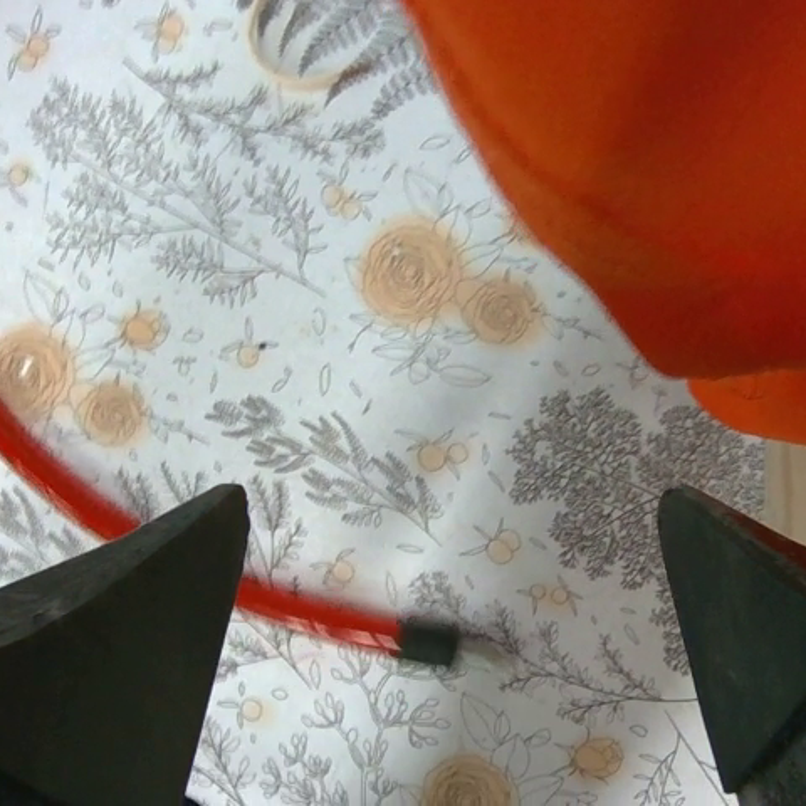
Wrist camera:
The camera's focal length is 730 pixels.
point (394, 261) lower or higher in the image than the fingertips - higher
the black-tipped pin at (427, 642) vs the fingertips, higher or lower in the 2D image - lower
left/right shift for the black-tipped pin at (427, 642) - left by 1.1cm
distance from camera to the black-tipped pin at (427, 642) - 29.9cm
